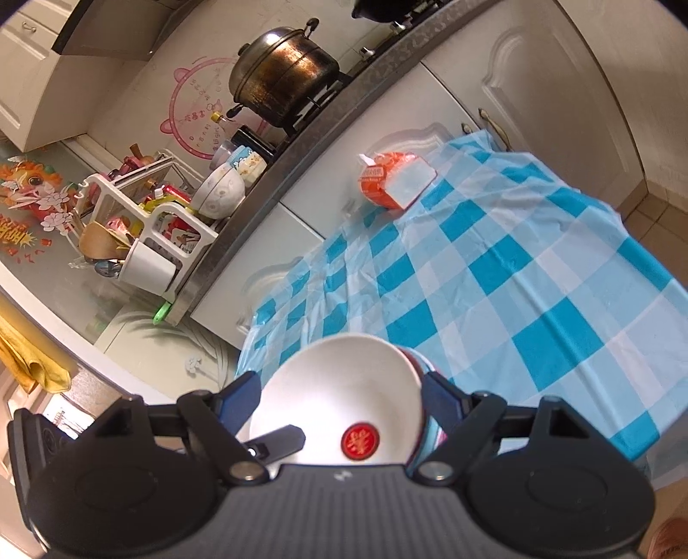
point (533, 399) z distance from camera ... 169 millimetres
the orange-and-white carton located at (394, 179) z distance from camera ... 452 millimetres
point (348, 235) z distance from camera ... 589 millimetres
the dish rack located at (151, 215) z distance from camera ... 594 millimetres
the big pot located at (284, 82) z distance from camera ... 587 millimetres
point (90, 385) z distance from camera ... 546 millimetres
